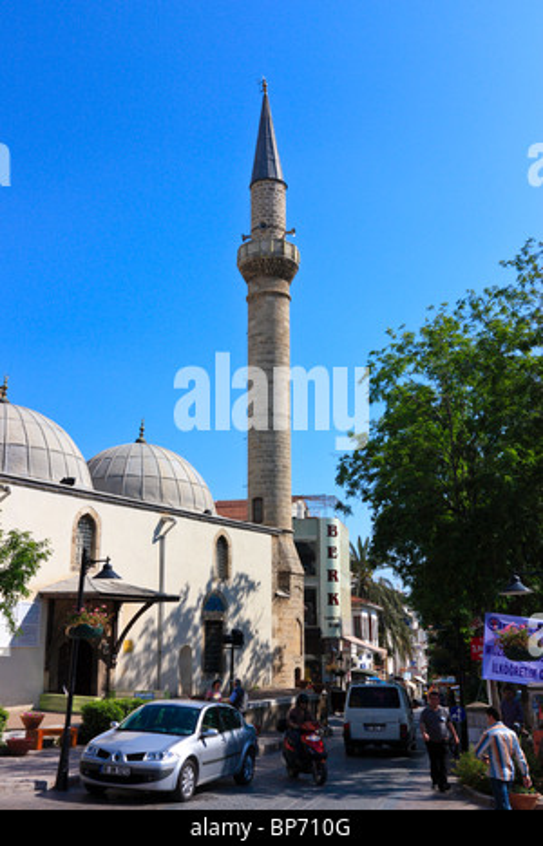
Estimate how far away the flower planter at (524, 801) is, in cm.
887.5
